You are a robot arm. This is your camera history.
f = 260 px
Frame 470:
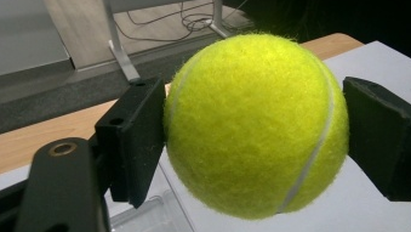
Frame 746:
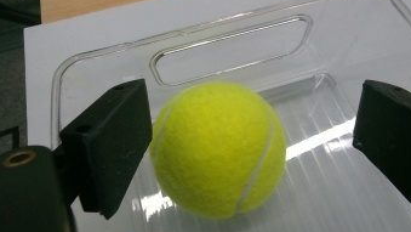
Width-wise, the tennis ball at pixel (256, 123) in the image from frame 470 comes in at 6.7 centimeters.
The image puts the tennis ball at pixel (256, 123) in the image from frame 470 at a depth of 8.4 centimeters.
